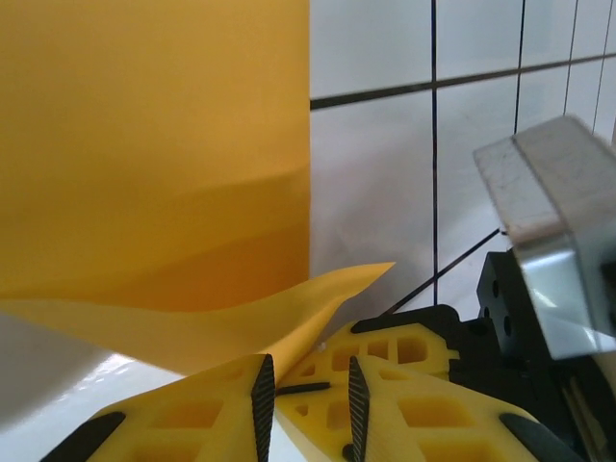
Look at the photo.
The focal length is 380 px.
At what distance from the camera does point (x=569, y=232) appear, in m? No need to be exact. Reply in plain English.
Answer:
Point (x=569, y=232) sits 0.06 m from the camera.
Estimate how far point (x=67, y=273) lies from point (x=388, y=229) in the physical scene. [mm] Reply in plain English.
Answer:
As the crow flies, point (x=388, y=229) to point (x=67, y=273) is 125 mm.
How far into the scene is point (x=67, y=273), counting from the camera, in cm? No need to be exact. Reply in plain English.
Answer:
Measured from the camera, point (x=67, y=273) is 9 cm away.
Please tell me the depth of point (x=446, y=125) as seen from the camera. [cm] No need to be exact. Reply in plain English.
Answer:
From the viewpoint of this photo, point (x=446, y=125) is 19 cm away.
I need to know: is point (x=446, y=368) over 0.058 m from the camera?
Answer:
yes
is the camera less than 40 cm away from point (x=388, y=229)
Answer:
yes
